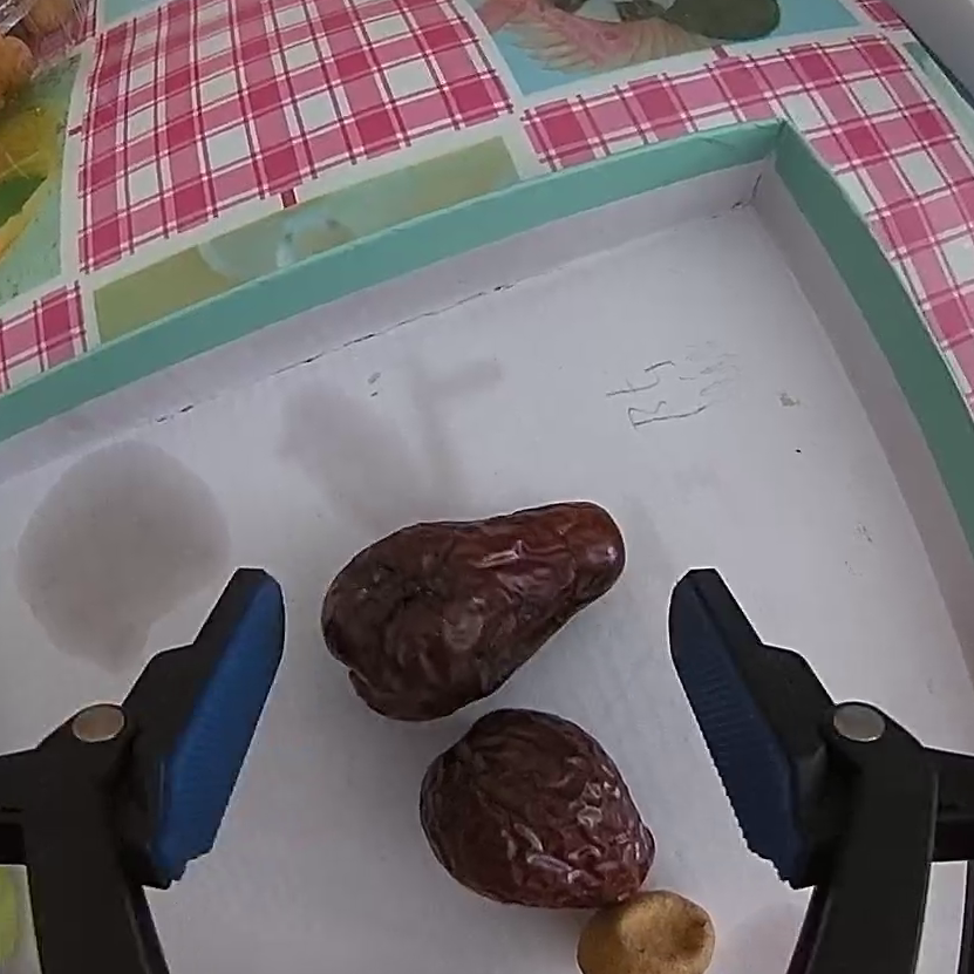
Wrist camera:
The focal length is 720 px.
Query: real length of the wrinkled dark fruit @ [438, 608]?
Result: 53 millimetres
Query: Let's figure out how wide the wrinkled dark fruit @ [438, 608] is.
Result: 28 millimetres
